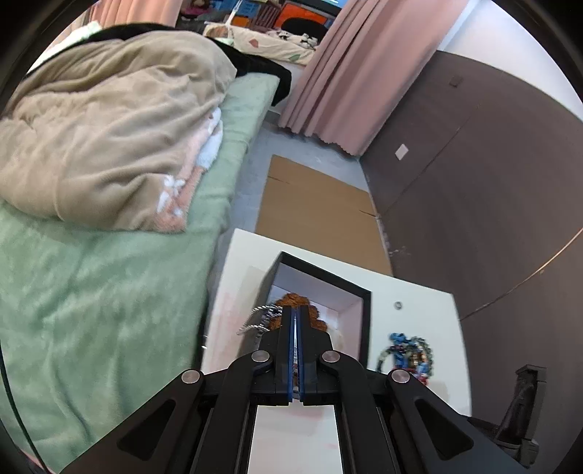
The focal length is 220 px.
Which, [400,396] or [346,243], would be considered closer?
[400,396]

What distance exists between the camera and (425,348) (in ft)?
0.917

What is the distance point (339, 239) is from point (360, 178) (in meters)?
0.703

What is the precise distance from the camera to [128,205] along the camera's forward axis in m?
0.198

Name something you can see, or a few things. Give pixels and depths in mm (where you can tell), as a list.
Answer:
- dark wall (492, 189)
- brown bead bracelet (292, 300)
- black jewelry box (359, 303): 225 mm
- black-and-white twisted cord bracelet (259, 320)

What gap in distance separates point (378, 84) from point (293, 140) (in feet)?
2.395

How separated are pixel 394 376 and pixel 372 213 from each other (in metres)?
1.322

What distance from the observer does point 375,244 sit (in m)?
1.115

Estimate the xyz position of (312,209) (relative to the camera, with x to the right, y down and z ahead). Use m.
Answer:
(0.090, -0.212, 1.068)

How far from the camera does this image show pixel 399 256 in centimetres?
102.7

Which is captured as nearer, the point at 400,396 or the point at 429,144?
the point at 400,396

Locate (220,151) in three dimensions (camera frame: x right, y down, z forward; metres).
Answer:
(-0.131, -0.184, 0.361)

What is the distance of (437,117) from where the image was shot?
0.879 metres

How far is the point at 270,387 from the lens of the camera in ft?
0.216

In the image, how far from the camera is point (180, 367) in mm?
167

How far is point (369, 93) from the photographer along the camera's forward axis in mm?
1147

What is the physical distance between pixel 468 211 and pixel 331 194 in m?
0.733

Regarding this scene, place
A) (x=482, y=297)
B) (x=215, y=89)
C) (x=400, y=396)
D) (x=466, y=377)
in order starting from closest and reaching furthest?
1. (x=400, y=396)
2. (x=466, y=377)
3. (x=215, y=89)
4. (x=482, y=297)
